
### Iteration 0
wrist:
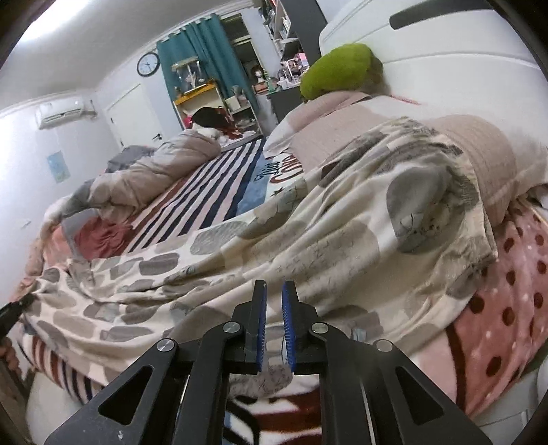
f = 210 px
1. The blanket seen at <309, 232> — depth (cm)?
19.1
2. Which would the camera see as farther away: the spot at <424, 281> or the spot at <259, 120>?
spot at <259, 120>
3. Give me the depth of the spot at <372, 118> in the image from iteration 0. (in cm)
45.0

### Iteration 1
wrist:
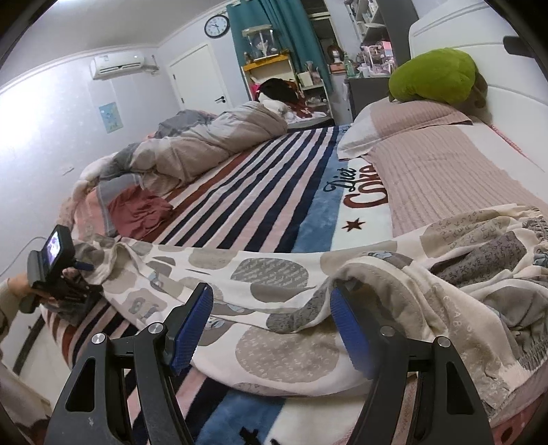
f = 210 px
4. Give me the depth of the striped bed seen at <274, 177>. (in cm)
65.3
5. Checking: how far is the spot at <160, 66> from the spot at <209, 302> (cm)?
408.5
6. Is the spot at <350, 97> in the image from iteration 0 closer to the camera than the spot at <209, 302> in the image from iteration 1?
nope
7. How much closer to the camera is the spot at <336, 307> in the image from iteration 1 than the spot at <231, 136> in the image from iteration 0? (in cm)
191.8
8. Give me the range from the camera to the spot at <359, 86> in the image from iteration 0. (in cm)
59.6
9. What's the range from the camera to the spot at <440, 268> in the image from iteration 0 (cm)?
13.3
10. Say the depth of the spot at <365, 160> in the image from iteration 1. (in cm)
57.6
